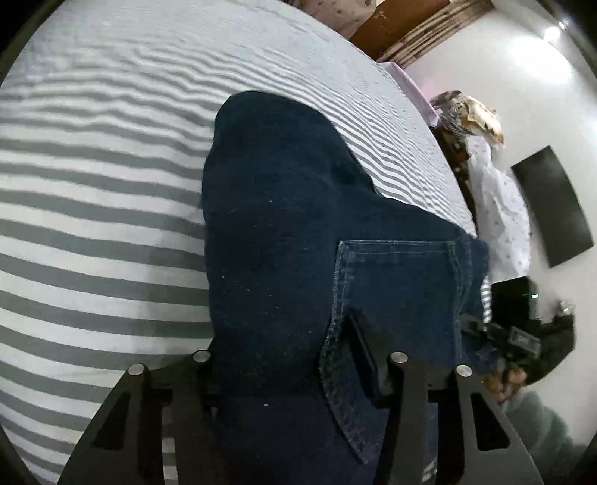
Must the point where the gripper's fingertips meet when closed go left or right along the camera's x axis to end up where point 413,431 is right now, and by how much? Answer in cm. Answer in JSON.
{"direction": "right", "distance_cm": 2.9}

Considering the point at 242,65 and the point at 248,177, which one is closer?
the point at 248,177

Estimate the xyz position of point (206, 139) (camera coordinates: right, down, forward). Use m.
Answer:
(-0.061, -0.074, 0.130)

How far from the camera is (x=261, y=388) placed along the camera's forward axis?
80mm

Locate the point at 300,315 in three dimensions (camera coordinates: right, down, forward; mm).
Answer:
(1, 28, 96)

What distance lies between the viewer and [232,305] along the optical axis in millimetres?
89

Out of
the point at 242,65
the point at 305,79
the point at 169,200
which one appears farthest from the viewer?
the point at 305,79

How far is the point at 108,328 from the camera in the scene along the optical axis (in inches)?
2.73

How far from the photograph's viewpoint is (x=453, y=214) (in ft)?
1.507

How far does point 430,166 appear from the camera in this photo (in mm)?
469

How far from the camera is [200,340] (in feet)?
0.314

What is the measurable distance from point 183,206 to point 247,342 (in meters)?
0.076

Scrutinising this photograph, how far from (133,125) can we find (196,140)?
0.046m

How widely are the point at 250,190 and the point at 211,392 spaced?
0.282 ft

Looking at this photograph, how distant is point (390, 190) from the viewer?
0.260 meters

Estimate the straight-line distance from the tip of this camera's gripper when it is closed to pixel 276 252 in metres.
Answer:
0.049

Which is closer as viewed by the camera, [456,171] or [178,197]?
[178,197]

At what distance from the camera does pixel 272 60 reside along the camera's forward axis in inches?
8.72

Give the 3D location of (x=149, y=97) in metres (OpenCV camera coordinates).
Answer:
(-0.108, -0.111, 0.111)

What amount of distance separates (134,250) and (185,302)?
0.035 meters

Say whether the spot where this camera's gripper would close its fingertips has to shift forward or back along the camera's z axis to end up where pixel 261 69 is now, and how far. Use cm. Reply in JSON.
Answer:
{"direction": "forward", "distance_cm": 7.0}

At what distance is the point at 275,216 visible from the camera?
101 millimetres

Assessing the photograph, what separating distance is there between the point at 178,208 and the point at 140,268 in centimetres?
3.7

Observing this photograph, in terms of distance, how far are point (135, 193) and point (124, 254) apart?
1.30 inches

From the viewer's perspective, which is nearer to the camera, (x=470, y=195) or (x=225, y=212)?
(x=225, y=212)

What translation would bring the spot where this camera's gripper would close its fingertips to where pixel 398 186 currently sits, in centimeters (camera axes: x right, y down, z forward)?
(13.5, -12.2, 15.0)

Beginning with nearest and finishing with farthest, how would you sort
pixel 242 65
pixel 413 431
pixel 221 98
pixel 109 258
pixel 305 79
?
pixel 413 431, pixel 109 258, pixel 221 98, pixel 242 65, pixel 305 79
